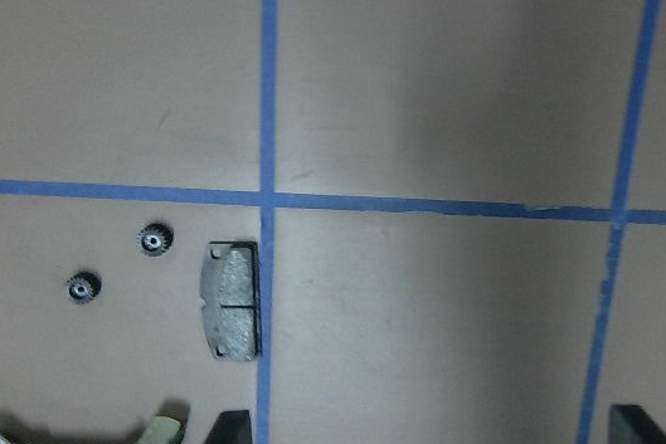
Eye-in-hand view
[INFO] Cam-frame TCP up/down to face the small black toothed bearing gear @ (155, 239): up
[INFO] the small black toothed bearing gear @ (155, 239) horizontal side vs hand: left
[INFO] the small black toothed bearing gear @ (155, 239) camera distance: 0.401 meters
